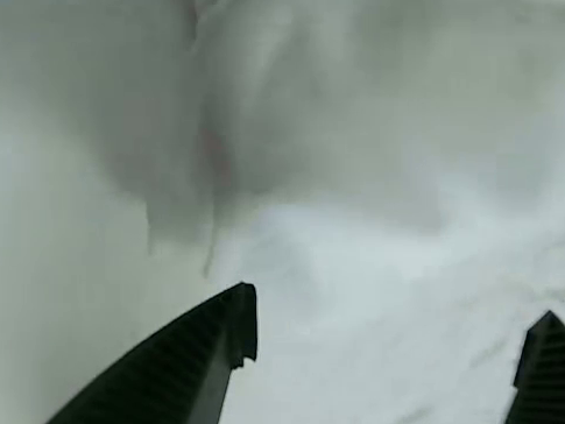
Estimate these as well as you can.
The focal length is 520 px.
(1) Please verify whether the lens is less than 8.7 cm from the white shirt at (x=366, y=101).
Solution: Nope
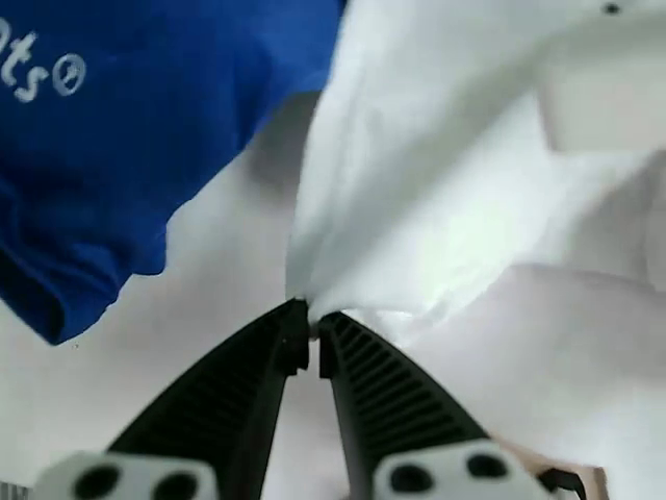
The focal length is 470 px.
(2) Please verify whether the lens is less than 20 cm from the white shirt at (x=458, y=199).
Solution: Yep
